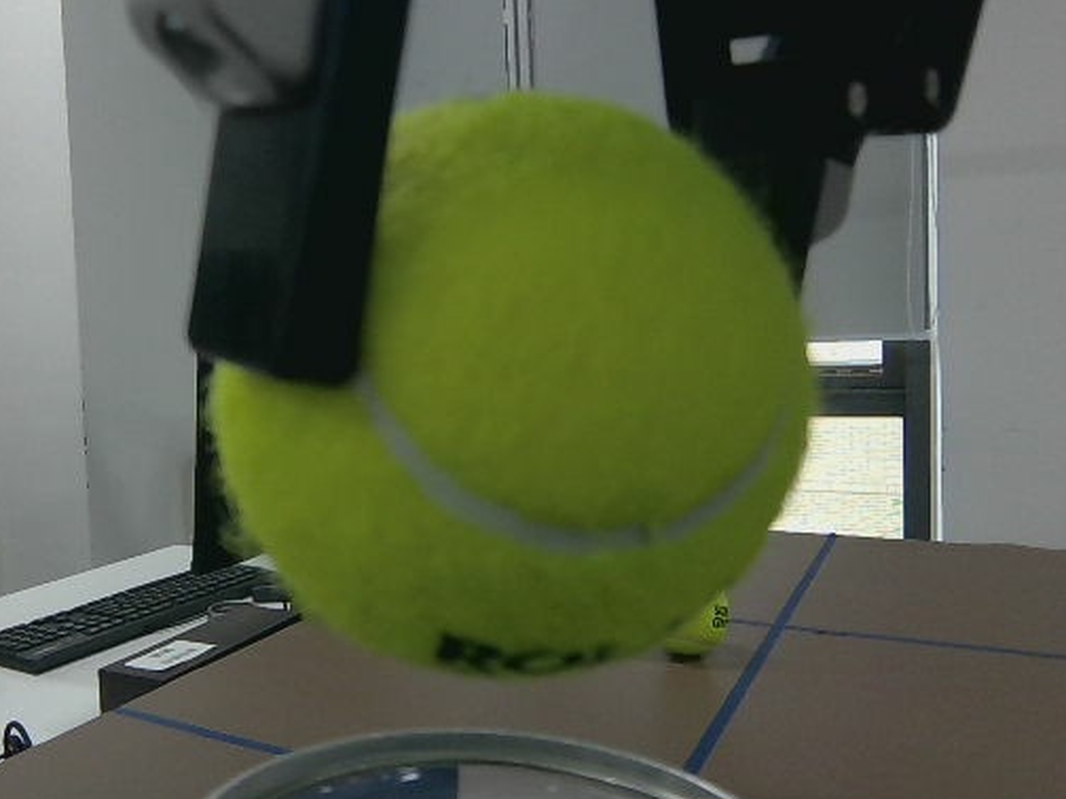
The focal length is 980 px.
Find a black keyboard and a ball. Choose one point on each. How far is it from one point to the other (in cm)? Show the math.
Black keyboard: at (60, 639), depth ~ 117.8 cm
Ball: at (557, 451), depth ~ 9.3 cm
Offset across the image ~ 51.0 cm
Depth offset = 117.8 - 9.3 = 108.5 cm
Total distance = sqrt(offset across the image**2 + depth offset**2) = sqrt(51.0**2 + 108.5**2) = 119.9 cm
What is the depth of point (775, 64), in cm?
14.0
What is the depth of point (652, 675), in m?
0.754
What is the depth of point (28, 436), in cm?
235.0
